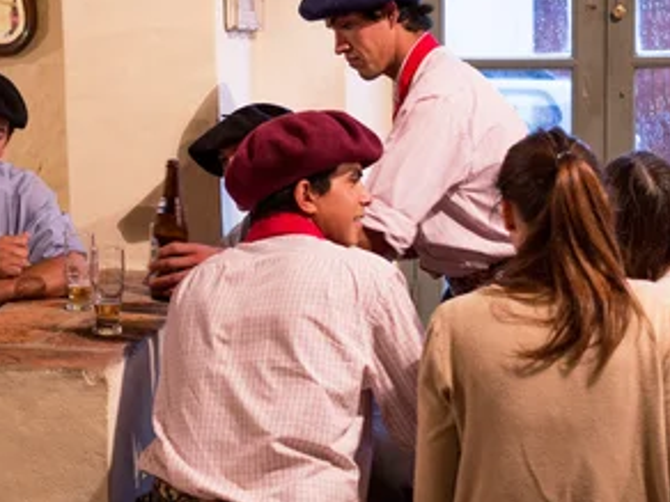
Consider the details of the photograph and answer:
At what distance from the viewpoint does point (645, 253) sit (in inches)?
110

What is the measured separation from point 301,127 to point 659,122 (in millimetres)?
2449

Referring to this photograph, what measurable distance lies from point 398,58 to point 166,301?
2.41ft

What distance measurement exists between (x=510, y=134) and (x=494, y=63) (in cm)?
148

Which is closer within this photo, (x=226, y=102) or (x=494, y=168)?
(x=494, y=168)

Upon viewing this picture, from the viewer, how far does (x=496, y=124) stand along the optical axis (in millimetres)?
3288

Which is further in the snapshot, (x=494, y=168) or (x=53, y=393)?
(x=494, y=168)

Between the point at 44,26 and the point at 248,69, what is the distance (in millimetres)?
659

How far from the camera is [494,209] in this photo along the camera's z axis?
3268 millimetres

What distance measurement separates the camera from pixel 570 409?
229 cm

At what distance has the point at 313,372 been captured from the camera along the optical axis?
240cm

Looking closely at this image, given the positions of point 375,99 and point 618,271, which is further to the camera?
point 375,99

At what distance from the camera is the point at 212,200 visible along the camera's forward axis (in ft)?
13.3

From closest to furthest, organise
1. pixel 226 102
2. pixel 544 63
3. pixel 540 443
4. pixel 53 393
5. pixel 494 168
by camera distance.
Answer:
pixel 540 443, pixel 53 393, pixel 494 168, pixel 226 102, pixel 544 63

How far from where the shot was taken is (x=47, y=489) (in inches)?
110

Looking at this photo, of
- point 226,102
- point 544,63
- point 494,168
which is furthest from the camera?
point 544,63

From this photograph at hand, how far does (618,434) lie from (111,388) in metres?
0.94

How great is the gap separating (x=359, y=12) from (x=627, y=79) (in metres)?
1.62

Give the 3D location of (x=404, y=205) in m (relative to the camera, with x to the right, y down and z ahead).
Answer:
(0.14, -0.09, 3.15)

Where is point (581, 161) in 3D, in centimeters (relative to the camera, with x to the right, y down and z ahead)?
(37, -14, 235)

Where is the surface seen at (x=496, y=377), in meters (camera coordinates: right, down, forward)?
(0.24, 0.19, 2.30)

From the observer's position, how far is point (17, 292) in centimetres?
339

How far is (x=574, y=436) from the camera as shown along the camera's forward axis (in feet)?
7.54
